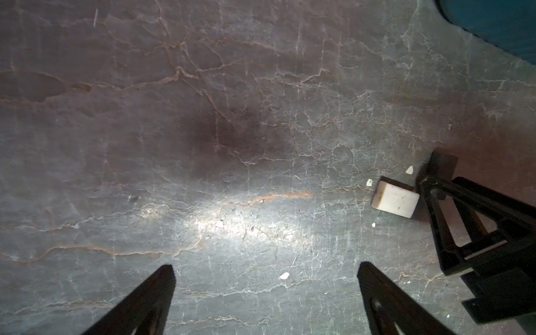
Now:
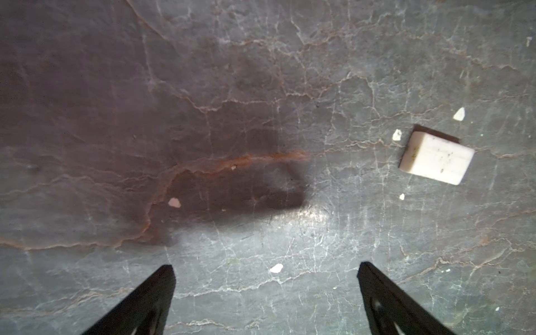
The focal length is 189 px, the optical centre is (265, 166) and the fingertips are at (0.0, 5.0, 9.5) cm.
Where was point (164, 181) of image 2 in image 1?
[215, 209]
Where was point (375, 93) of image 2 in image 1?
[355, 155]
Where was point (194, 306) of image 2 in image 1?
[222, 304]
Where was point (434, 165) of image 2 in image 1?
[393, 204]
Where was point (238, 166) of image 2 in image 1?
[264, 200]
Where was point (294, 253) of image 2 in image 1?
[298, 264]
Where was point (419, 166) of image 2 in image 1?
[383, 205]
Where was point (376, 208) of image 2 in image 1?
[355, 233]
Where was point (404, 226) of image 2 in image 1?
[375, 246]
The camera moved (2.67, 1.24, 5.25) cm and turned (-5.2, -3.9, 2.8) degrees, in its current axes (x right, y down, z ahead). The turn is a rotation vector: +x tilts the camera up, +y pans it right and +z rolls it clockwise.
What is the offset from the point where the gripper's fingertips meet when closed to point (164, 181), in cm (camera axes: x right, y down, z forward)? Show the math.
Match in image 1: (215, 209)
Lens distortion: small
With the camera's turn undone = (215, 209) rotated by (5.2, 3.9, -2.8) degrees = (231, 193)
Disparity in x = 231 - 164 = 67 px
Pixels from centre = 231 - 265 = -34 px
Depth = (focal length * move right - pixels from centre * move ahead) / disparity = (189 * 2.67 - (-34) * 5.25) / 67 = (504.63 - (-178.5)) / 67 = 683.13 / 67 = 10.2 cm
Right of the camera = (x - centre x) * depth / focal length = (164 - 265) * 10.2 / 189 = -5.5 cm
Down from the camera = (y - centre y) * depth / focal length = (181 - 166) * 10.2 / 189 = 0.8 cm
From the fingertips = (right, down, depth) - fingertips = (-5.5, 0.8, 10.2) - (0.0, 5.0, 9.5) = (-5.5, -4.2, 0.7) cm
Between the fingers? no
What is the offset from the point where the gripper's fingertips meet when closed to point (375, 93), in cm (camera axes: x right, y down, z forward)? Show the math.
Match in image 1: (355, 155)
Lens distortion: small
With the camera's turn undone = (355, 155) rotated by (5.2, 3.9, -2.8) degrees = (371, 132)
Disparity in y = 132 - 93 = 39 px
Pixels from centre = 132 - 166 = -34 px
Depth = (focal length * move down - pixels from centre * move ahead) / disparity = (189 * 1.24 - (-34) * 5.25) / 39 = (234.36 - (-178.5)) / 39 = 412.86 / 39 = 10.6 cm
Right of the camera ≈ 6.2 cm
Down from the camera ≈ -3.9 cm
From the fingertips = (right, down, depth) - fingertips = (6.2, -3.9, 10.6) - (0.0, 5.0, 9.5) = (6.2, -8.9, 1.1) cm
Between the fingers? no
